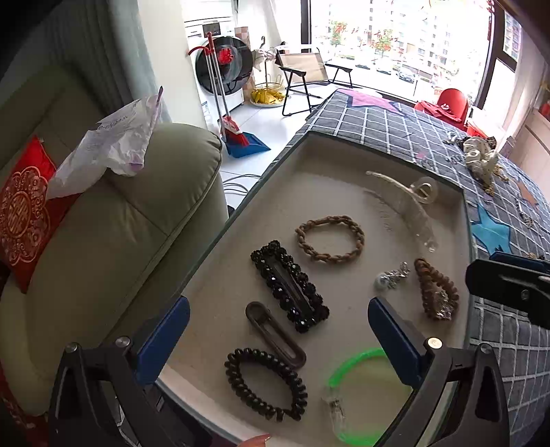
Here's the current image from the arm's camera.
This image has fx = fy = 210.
measured depth of the beige tray @ (x=320, y=161) (cm): 25
the green sofa @ (x=113, y=220) to the brown clip @ (x=275, y=334) straight line (cm): 39
the small silver charm @ (x=391, y=277) distance from lens (cm): 15
camera-to-black beaded clip @ (x=289, y=286) distance (cm): 15
depth of the green sofa @ (x=113, y=220) (cm): 34
dist the black beaded clip @ (x=289, y=286) to the beige tray @ (x=320, y=161) (cm): 16
